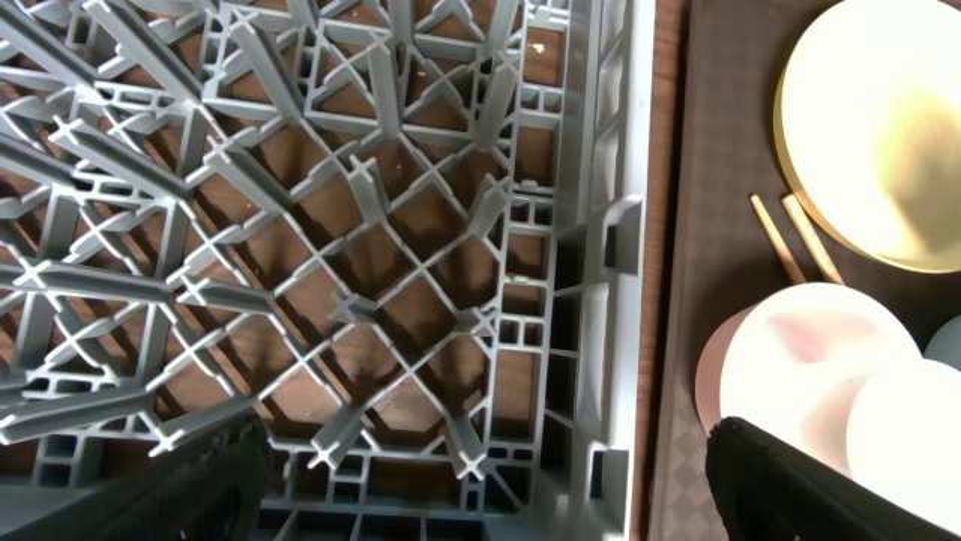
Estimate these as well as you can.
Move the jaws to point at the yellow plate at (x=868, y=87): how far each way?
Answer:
It needs 25.6 cm right and 4.0 cm up.
